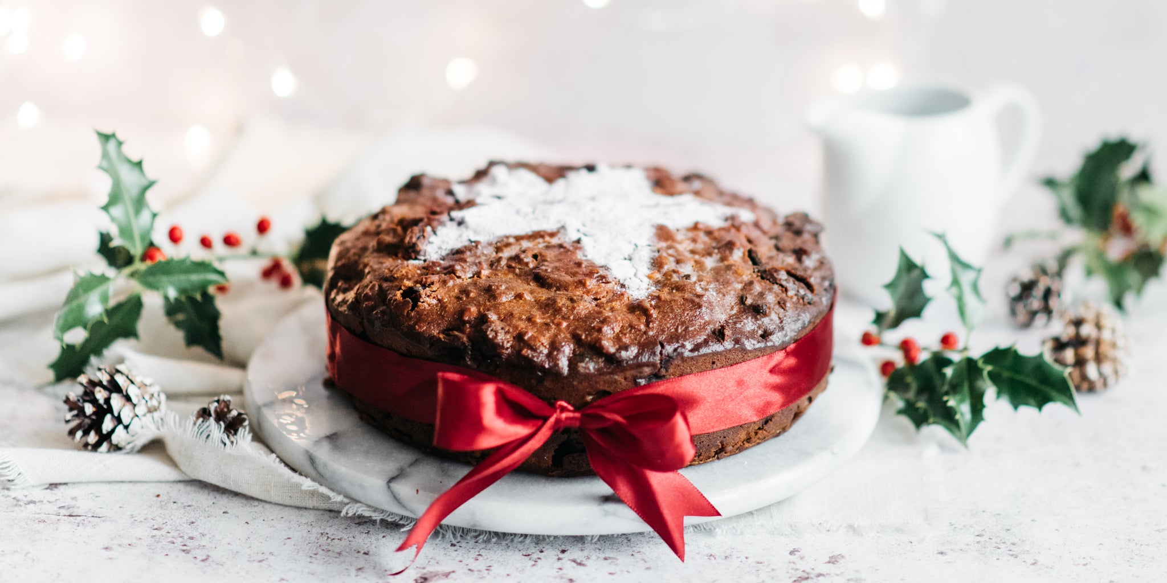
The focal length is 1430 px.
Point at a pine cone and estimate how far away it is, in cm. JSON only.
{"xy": [112, 408], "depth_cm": 59.4}
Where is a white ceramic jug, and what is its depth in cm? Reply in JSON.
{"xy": [915, 176], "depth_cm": 74.4}
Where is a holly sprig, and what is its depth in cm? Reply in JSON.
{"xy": [161, 274], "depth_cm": 63.0}
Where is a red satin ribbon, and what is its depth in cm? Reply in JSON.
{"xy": [608, 423], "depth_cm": 53.2}
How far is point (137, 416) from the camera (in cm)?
59.6
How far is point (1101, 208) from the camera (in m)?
0.795
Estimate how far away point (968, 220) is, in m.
0.761
